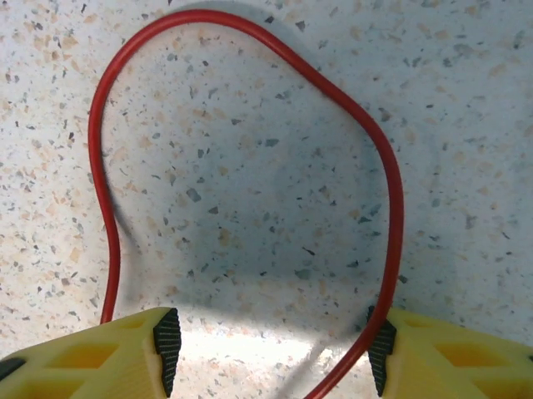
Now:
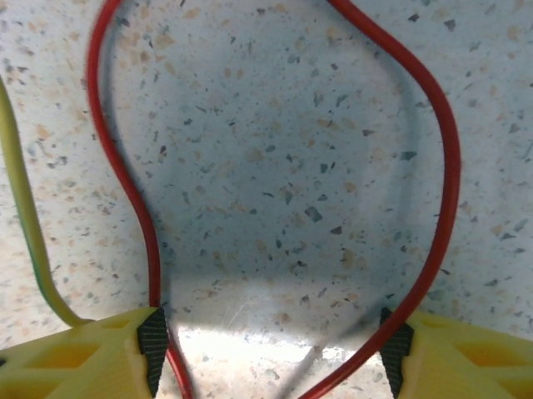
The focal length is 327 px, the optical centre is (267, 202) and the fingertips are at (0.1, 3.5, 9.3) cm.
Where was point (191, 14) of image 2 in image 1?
[90, 19]
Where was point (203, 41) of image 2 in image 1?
[100, 42]
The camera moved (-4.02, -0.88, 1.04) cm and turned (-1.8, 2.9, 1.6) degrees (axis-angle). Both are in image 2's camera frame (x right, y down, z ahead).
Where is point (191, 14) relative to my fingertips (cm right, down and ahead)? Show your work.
Match in image 1: (90, 19)
Lens distortion: small
With the camera's turn undone = (90, 19) rotated by (1.8, -2.9, -1.6) degrees = (59, 5)
Disparity in x = 59 - 191 = -132 px
Pixels from centre = 59 - 267 = -208 px
Depth = (focal length * move right - pixels from centre * move ahead) / disparity = (327 * (-4.02) - (-208) * 1.04) / (-132) = (-1314.54 - (-216.32)) / (-132) = -1098.22 / (-132) = 8.3 cm
Right of the camera = (x - centre x) * depth / focal length = (191 - 267) * 8.3 / 327 = -1.9 cm
Down from the camera = (y - centre y) * depth / focal length = (14 - 202) * 8.3 / 327 = -4.8 cm
From the fingertips = (right, down, depth) - fingertips = (-1.9, -4.8, 8.3) - (0.1, 3.5, 9.3) = (-2.0, -8.3, -1.0) cm
Between the fingers? no
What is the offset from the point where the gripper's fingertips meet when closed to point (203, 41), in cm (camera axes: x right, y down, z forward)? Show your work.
Match in image 1: (100, 42)
Lens distortion: small
With the camera's turn undone = (100, 42) rotated by (1.8, -2.9, -1.6) degrees = (71, 29)
Disparity in x = 71 - 203 = -132 px
Pixels from centre = 71 - 267 = -196 px
Depth = (focal length * move right - pixels from centre * move ahead) / disparity = (327 * (-4.02) - (-196) * 1.04) / (-132) = (-1314.54 - (-203.84)) / (-132) = -1110.7 / (-132) = 8.4 cm
Right of the camera = (x - centre x) * depth / focal length = (203 - 267) * 8.4 / 327 = -1.6 cm
Down from the camera = (y - centre y) * depth / focal length = (41 - 202) * 8.4 / 327 = -4.1 cm
From the fingertips = (right, down, depth) - fingertips = (-1.6, -4.1, 8.4) - (0.1, 3.5, 9.3) = (-1.7, -7.6, -0.9) cm
Between the fingers? no
